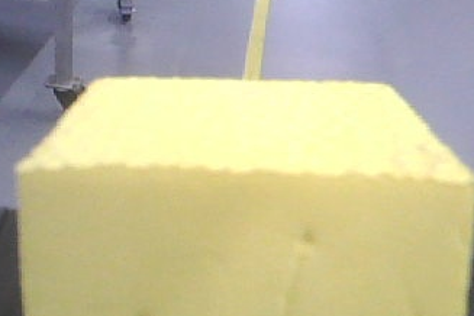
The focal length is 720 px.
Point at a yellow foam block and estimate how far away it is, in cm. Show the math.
Pixel: (251, 258)
Opposite edges: (19, 253), (471, 253)
Size in the image = 471 - 19 = 452 px
Real size ≈ 4.9 cm
Distance = focal length × real size / size in the image = 720 × 4.9 / 452 = 7.8 cm
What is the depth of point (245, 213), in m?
0.076
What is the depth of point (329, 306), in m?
0.079
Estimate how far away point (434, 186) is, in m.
0.077
